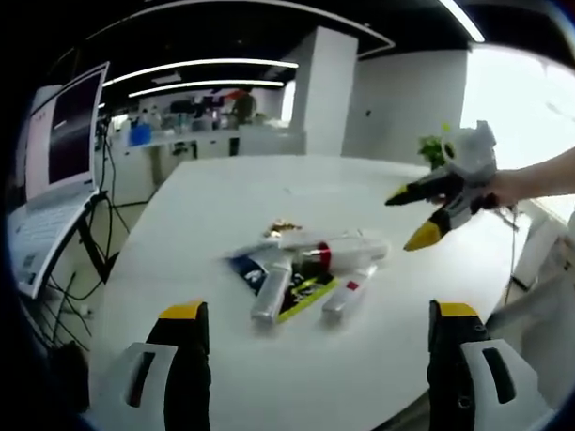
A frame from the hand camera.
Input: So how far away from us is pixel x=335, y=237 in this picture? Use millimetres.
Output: Pixel x=335, y=237 sits about 358 millimetres away.
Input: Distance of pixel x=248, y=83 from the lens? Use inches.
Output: Close to 171.3 inches.
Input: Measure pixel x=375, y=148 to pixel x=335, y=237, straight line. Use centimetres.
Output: Around 297.7 centimetres.
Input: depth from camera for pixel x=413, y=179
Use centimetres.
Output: Its depth is about 93.0 centimetres.
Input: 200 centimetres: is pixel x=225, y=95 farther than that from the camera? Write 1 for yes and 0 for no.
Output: 1
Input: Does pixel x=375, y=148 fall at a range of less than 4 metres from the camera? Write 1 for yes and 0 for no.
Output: 1
